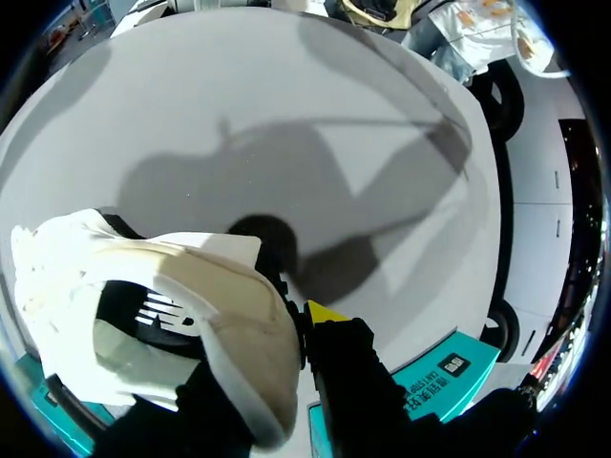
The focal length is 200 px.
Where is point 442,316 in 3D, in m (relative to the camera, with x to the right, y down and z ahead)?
(0.272, 0.167, 0.285)

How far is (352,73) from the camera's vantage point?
20.7 centimetres

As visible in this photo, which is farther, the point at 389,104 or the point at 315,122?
the point at 389,104

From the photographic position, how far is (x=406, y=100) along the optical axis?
0.23m

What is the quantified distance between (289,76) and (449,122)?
318 mm

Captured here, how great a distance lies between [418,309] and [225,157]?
33.1cm

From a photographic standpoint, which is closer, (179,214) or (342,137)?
(179,214)

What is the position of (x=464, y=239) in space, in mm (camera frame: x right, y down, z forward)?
(317, 20, 291)

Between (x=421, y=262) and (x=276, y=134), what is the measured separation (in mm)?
254

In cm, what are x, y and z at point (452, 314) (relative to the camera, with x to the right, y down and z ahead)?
(31.4, 17.7, 29.8)

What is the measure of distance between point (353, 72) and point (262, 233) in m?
0.24

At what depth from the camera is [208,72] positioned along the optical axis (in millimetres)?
157

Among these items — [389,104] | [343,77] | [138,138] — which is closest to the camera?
[138,138]

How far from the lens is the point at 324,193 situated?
201 millimetres

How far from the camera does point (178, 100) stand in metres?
0.15

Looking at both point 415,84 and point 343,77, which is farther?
point 415,84

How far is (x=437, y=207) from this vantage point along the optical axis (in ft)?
0.84

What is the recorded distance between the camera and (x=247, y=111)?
0.17 meters

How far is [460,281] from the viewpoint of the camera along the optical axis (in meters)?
0.30

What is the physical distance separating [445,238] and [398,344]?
18.8cm

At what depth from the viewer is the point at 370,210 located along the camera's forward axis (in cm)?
21.9

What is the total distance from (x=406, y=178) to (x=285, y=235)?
0.17m

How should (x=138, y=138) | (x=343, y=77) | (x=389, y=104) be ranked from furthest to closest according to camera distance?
(x=389, y=104), (x=343, y=77), (x=138, y=138)
